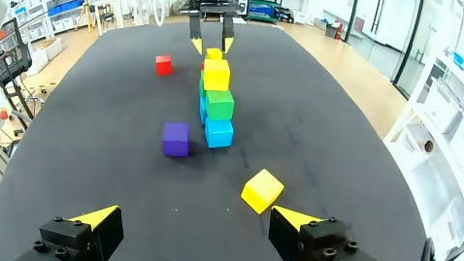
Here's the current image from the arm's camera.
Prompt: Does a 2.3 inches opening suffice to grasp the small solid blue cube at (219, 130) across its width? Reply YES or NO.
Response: YES.

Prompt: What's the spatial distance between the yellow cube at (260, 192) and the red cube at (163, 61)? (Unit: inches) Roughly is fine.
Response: 12 inches.

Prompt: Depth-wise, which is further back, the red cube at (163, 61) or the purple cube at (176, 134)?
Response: The red cube.

